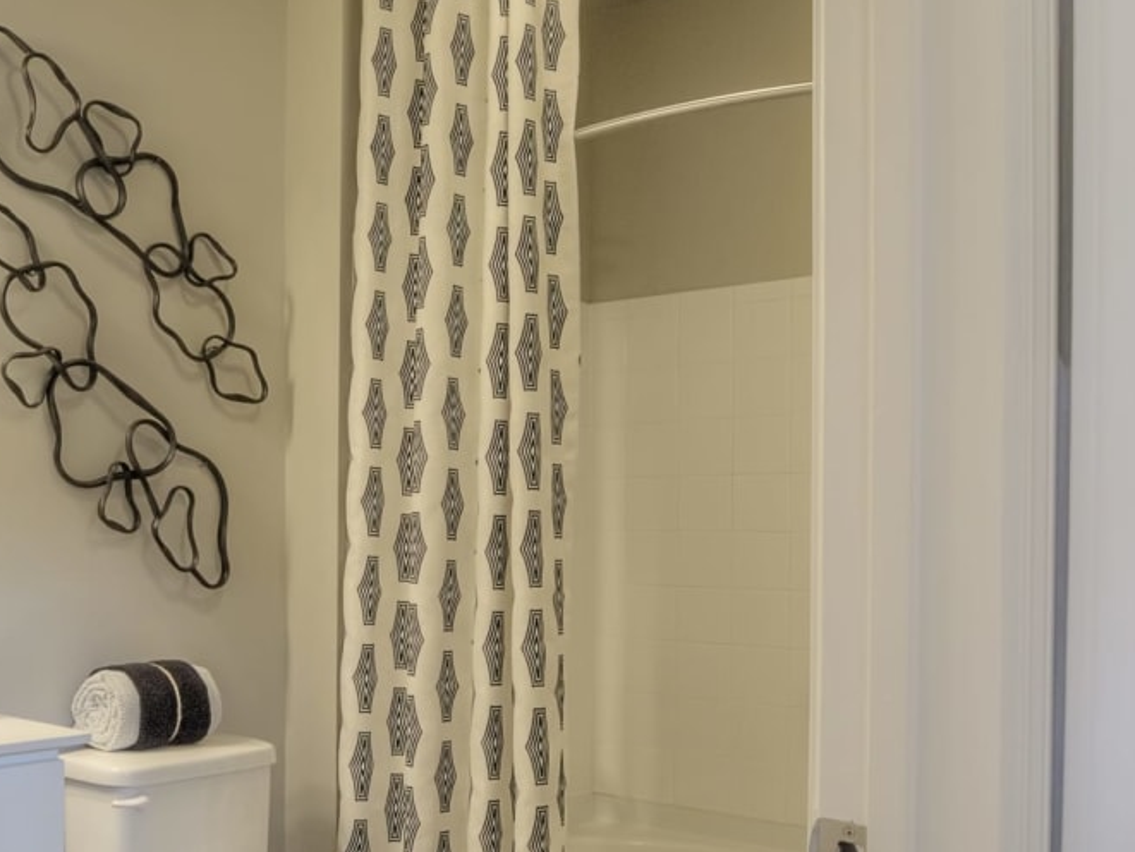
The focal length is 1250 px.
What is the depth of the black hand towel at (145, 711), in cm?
227.5
